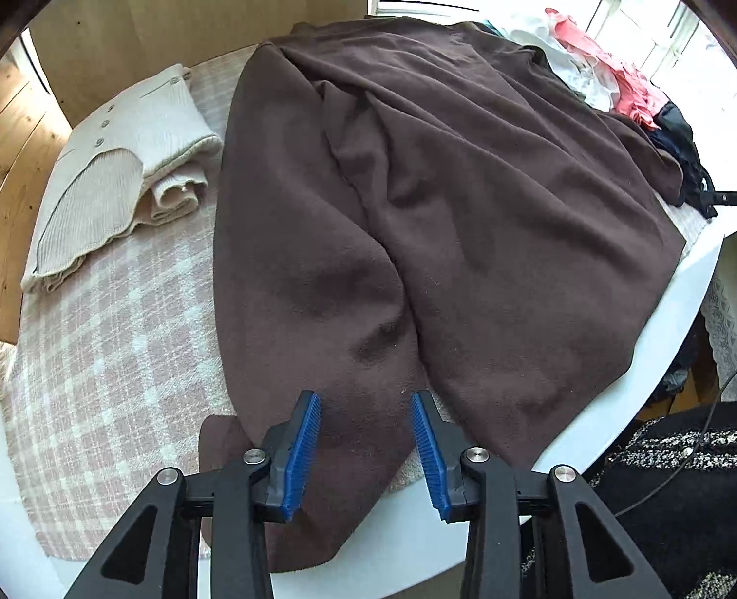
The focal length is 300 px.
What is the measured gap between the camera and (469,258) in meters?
0.177

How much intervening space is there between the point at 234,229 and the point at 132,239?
0.111m

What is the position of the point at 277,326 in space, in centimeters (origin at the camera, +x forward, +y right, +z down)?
(14.7, -4.6, 1.3)

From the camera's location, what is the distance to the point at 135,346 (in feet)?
0.510

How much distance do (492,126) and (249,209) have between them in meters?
0.205

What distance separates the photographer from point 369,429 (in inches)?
5.18

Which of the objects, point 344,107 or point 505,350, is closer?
point 505,350

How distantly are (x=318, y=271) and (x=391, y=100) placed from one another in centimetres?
15.8

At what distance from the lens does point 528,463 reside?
13.9 centimetres

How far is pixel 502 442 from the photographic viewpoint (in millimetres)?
140

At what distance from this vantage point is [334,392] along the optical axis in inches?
5.17

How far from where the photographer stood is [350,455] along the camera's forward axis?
126 mm

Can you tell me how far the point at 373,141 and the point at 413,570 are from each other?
0.284 m

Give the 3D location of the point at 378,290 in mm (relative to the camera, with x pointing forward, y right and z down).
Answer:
(156, 5, -5)

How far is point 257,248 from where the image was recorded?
161 millimetres

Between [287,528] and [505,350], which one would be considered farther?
[505,350]

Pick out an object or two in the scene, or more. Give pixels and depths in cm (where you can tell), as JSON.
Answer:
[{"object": "large brown fleece garment", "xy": [419, 194], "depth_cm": 18.6}, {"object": "pink checked tablecloth", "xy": [103, 340]}, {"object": "folded cream knit cardigan", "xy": [118, 174]}]
